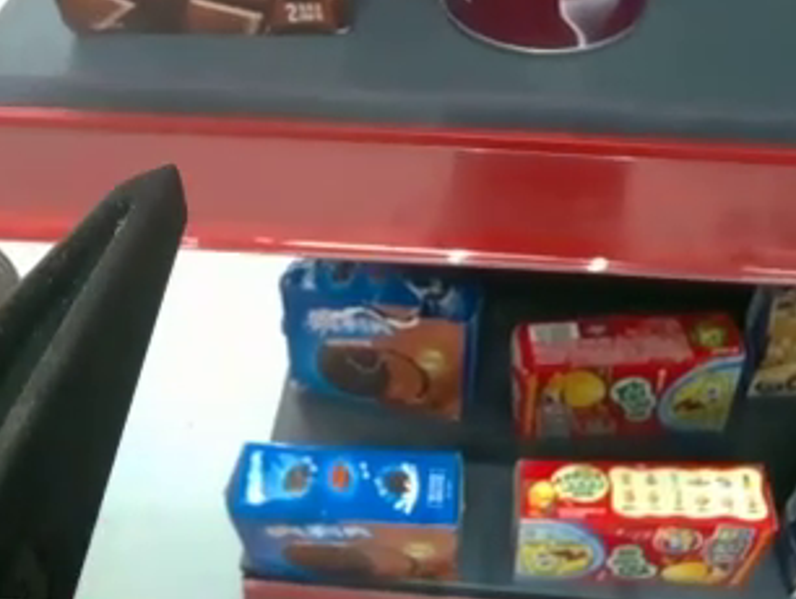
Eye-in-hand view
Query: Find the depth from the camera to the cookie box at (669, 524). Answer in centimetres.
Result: Its depth is about 49.9 cm.
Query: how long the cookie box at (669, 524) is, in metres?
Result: It measures roughly 0.151 m.
